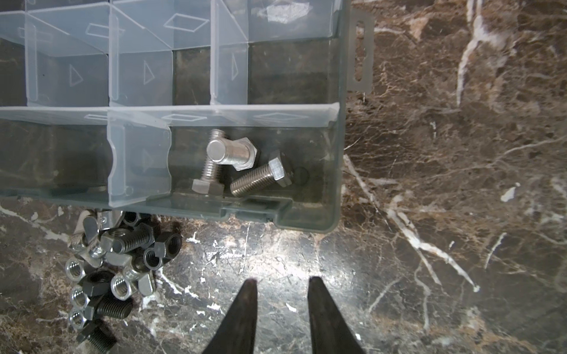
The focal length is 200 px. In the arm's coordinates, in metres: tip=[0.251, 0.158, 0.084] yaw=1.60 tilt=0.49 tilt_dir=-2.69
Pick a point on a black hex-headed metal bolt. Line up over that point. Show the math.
Black hex-headed metal bolt: pixel (91, 333)
Spot straight below the gripper: (300, 238)
Gap right in the picture ≈ -0.211 m
Gap up in the picture ≈ -0.102 m
Picture right, in the arm's axes = (cos(yaw), sin(yaw)) = (cos(1.60), sin(1.60)) = (-0.029, 1.000)
Picture up, in the arm's axes = (-sin(yaw), cos(yaw)) = (-1.000, -0.029)
Move = gap right × picture right + gap up × picture up = -0.211 × (-0.029, 1.000) + (-0.102) × (-1.000, -0.029) = (0.108, -0.208) m
New position = tip + move = (0.251, 0.158) + (0.108, -0.208) = (0.359, -0.050) m
Length of the move = √(0.108² + (-0.208)²) = 0.234 m
Lined up before moving (within 0.02 m)? 0.234 ≥ 0.02, so no
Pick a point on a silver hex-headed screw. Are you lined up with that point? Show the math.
Silver hex-headed screw: pixel (237, 152)
Spot straight below the gripper: (300, 238)
Gap right in the picture ≈ -0.038 m
Gap up in the picture ≈ 0.064 m
Picture right, in the arm's axes = (cos(yaw), sin(yaw)) = (cos(1.60), sin(1.60)) = (-0.029, 1.000)
Picture up, in the arm's axes = (-sin(yaw), cos(yaw)) = (-1.000, -0.029)
Move = gap right × picture right + gap up × picture up = -0.038 × (-0.029, 1.000) + 0.064 × (-1.000, -0.029) = (-0.063, -0.040) m
New position = tip + move = (0.251, 0.158) + (-0.063, -0.040) = (0.188, 0.118) m
Length of the move = √((-0.063)² + (-0.040)²) = 0.075 m
Lined up (within 0.02 m)? 0.075 ≥ 0.02, so no
